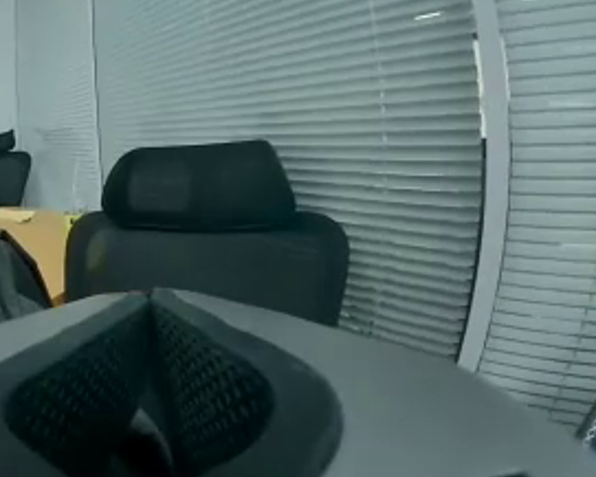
farther from lens, point (311, 247) or point (414, 29): point (311, 247)
farther from lens, point (394, 104) or point (359, 240): point (359, 240)
point (374, 71) z-depth (m): 0.544
line length point (330, 273) to point (359, 240) (m): 0.092
